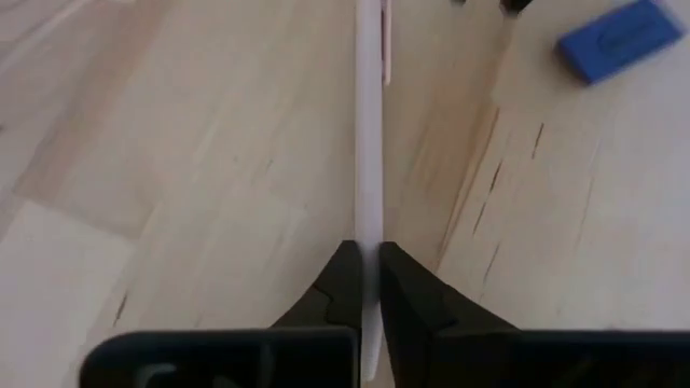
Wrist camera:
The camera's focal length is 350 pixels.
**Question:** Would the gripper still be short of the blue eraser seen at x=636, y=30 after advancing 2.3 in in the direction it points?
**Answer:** No

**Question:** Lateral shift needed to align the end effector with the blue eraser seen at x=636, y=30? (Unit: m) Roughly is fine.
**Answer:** Right by 0.08 m

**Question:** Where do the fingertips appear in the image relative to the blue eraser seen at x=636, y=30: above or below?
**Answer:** Below

